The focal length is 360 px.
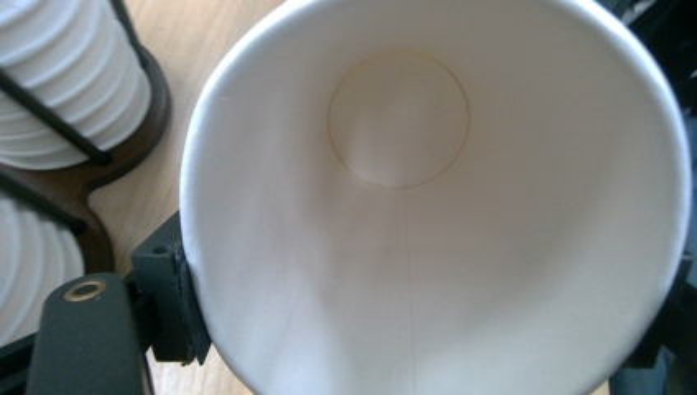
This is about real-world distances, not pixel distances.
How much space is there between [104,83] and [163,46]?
0.083 metres

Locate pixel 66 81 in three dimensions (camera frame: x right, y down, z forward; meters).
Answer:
(-0.114, -0.047, 0.144)

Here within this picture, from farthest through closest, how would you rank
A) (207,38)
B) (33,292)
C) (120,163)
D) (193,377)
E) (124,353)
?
(207,38)
(120,163)
(193,377)
(33,292)
(124,353)

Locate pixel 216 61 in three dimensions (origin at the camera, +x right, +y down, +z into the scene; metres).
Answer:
(-0.085, -0.088, 0.232)

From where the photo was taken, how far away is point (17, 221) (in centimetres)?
13.1

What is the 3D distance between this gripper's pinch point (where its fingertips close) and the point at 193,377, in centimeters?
12.8

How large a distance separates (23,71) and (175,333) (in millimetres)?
128

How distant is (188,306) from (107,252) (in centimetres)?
14.4

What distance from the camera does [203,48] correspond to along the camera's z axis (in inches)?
9.24

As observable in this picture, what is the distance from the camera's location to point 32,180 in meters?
0.176

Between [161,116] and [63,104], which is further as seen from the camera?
[161,116]

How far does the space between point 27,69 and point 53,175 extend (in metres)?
0.069

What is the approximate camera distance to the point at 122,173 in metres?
0.194

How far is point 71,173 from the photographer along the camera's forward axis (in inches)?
7.13

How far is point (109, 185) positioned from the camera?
0.635 feet

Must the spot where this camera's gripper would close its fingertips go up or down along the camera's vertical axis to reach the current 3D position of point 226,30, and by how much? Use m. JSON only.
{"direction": "up", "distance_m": 0.121}

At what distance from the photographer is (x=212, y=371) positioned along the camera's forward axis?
0.170 metres

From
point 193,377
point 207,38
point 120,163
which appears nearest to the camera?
point 193,377

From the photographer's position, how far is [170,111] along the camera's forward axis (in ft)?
0.698

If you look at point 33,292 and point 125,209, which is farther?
point 125,209

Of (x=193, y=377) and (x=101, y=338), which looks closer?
(x=101, y=338)

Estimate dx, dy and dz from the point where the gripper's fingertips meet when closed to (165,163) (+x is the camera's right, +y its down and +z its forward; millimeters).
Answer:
(-114, -26, 90)

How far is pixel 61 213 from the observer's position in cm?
15.8

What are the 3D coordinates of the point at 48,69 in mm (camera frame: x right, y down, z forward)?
(-114, -49, 135)

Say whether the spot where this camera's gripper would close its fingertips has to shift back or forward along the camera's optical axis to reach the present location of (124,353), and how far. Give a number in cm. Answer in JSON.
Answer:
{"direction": "back", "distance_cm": 6.4}

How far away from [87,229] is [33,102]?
2.58 inches
